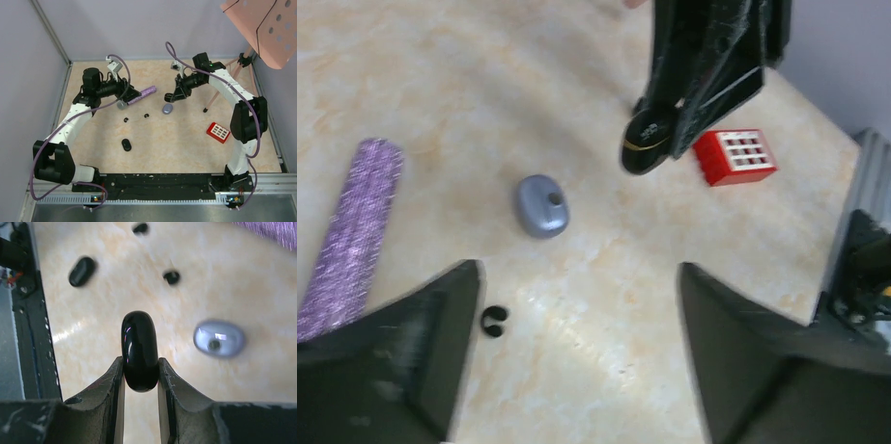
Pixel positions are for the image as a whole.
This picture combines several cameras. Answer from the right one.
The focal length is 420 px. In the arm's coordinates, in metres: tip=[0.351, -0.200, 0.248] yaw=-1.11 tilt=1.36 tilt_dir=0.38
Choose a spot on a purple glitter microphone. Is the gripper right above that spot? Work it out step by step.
Purple glitter microphone: at (348, 244)
Going straight down, the gripper lands at: (480, 363)
Offset right in the image ≈ -0.108 m
Offset up in the image ≈ 0.072 m
Image right, in the arm's axes = (cos(yaw), sin(yaw)) = (cos(-1.11), sin(-1.11)) = (0.445, -0.896)
Image up, in the arm's axes = (-sin(yaw), cos(yaw)) = (0.896, 0.445)
Move = offset right × image right + offset up × image up = -0.108 × (0.445, -0.896) + 0.072 × (0.896, 0.445) = (0.016, 0.129) m
Goal = tip + move = (0.351, -0.200) + (0.016, 0.129) = (0.367, -0.071) m
Distance to move = √(0.016² + 0.129²) = 0.130 m
Lined up (within 0.02 m)? 0.130 ≥ 0.02, so no
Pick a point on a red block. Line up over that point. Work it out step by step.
Red block: at (738, 155)
Going straight down, the gripper lands at: (480, 363)
Offset right in the image ≈ 0.289 m
Offset up in the image ≈ 0.258 m
Image right, in the arm's axes = (cos(yaw), sin(yaw)) = (cos(-1.11), sin(-1.11)) = (0.445, -0.896)
Image up, in the arm's axes = (-sin(yaw), cos(yaw)) = (0.896, 0.445)
Move = offset right × image right + offset up × image up = 0.289 × (0.445, -0.896) + 0.258 × (0.896, 0.445) = (0.360, -0.144) m
Goal = tip + move = (0.351, -0.200) + (0.360, -0.144) = (0.711, -0.344) m
Distance to move = √(0.360² + (-0.144)²) = 0.388 m
Already lined up (within 0.02 m)? 0.388 ≥ 0.02, so no
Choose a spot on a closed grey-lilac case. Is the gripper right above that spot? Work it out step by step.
Closed grey-lilac case: at (541, 206)
Going straight down, the gripper lands at: (480, 363)
Offset right in the image ≈ 0.040 m
Offset up in the image ≈ 0.139 m
Image right, in the arm's axes = (cos(yaw), sin(yaw)) = (cos(-1.11), sin(-1.11)) = (0.445, -0.896)
Image up, in the arm's axes = (-sin(yaw), cos(yaw)) = (0.896, 0.445)
Move = offset right × image right + offset up × image up = 0.040 × (0.445, -0.896) + 0.139 × (0.896, 0.445) = (0.142, 0.026) m
Goal = tip + move = (0.351, -0.200) + (0.142, 0.026) = (0.493, -0.174) m
Distance to move = √(0.142² + 0.026²) = 0.144 m
Lined up (within 0.02 m)? 0.144 ≥ 0.02, so no
